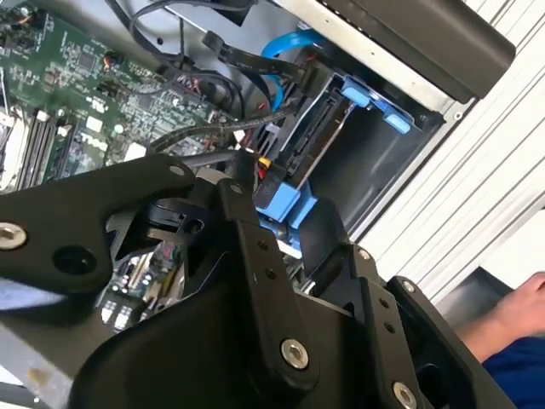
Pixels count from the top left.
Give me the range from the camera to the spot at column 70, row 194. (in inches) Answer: Approximately 3.1 in.
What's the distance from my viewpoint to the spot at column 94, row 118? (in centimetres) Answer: Roughly 32.7 cm from the viewpoint.
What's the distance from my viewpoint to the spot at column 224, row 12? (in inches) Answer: It's 8.6 in away.
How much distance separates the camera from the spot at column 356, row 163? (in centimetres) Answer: 27.1 cm from the camera.
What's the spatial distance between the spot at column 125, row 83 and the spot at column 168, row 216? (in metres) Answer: Somewhere around 0.257 m.
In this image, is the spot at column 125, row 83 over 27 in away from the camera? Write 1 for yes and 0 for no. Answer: 0
